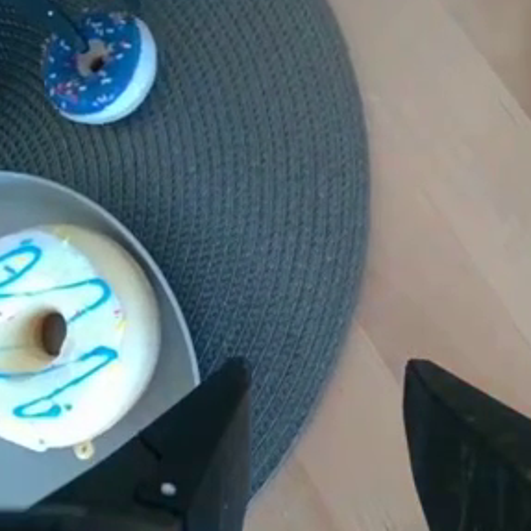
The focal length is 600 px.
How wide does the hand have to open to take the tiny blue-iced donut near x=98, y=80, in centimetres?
I'd put it at 4.6 cm.
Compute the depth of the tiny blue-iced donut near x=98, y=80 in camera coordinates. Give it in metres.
Maybe 0.241 m.
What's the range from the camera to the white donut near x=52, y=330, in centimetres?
Maybe 23.2 cm.
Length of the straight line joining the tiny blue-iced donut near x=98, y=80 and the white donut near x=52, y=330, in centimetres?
Estimated: 10.1 cm.
